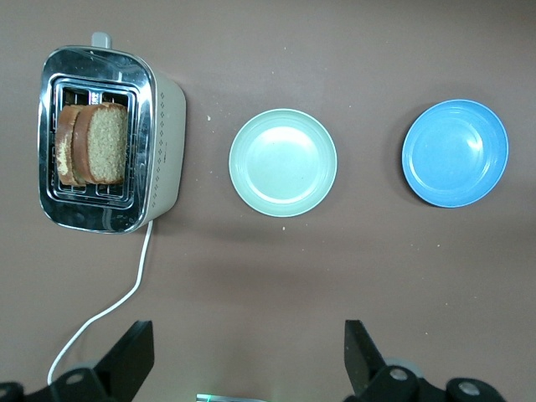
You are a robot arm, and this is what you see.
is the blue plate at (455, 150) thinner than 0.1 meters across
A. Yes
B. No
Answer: B
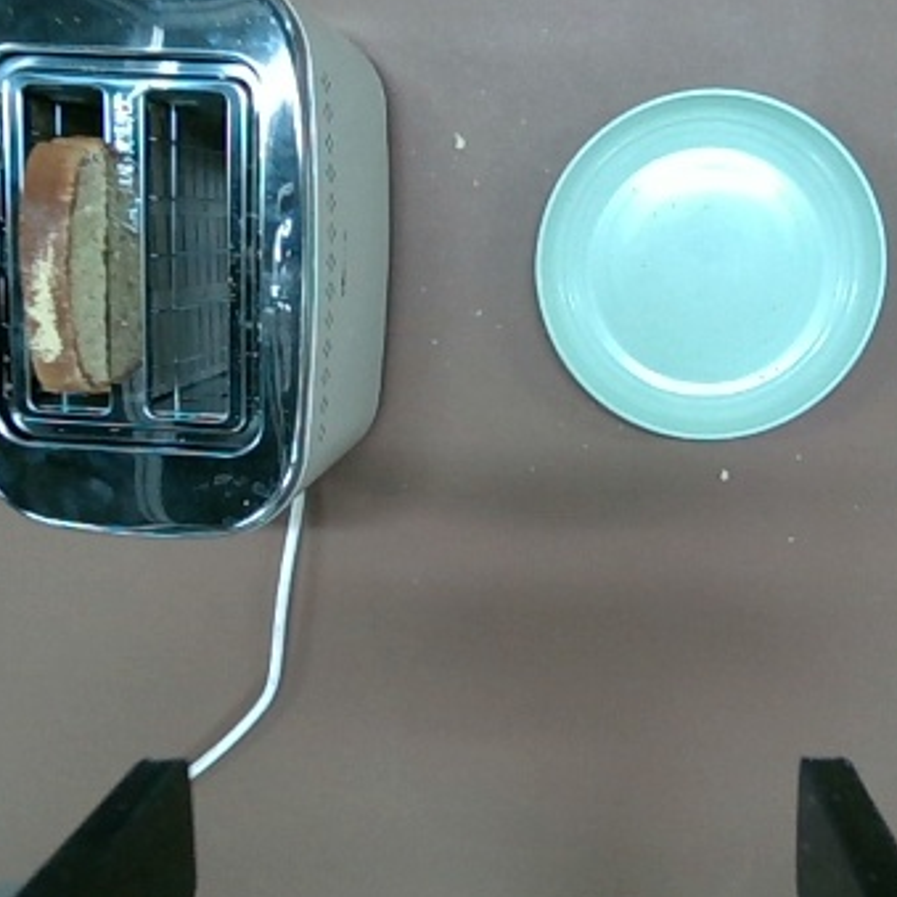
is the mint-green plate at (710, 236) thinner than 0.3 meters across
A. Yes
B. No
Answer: A
